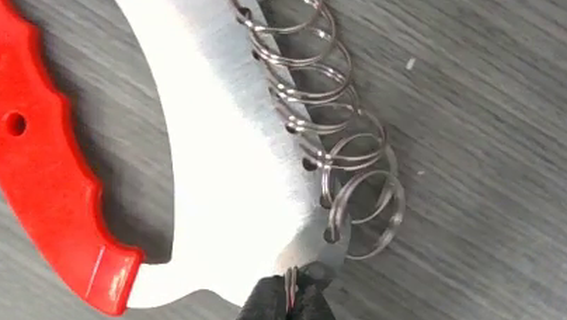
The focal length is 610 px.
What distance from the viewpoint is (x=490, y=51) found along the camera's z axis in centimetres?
15.3

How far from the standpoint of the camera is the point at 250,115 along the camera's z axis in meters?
0.163

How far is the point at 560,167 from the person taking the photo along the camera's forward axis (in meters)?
0.151

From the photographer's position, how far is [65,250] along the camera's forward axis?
17.0 centimetres

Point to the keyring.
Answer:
(192,146)

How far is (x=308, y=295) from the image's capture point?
0.428 feet

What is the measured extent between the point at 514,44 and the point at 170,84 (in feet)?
0.293

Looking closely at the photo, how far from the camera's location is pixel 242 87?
163mm

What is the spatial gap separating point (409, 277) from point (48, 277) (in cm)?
10.8

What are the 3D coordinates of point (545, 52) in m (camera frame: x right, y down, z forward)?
(0.064, -0.026, 0.150)

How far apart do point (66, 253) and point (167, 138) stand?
4.3cm

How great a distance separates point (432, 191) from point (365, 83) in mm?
33

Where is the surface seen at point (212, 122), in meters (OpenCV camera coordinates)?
(-0.019, -0.010, 0.166)

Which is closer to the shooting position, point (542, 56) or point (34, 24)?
point (542, 56)

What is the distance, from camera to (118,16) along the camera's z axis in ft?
0.566

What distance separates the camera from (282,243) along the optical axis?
0.163 meters
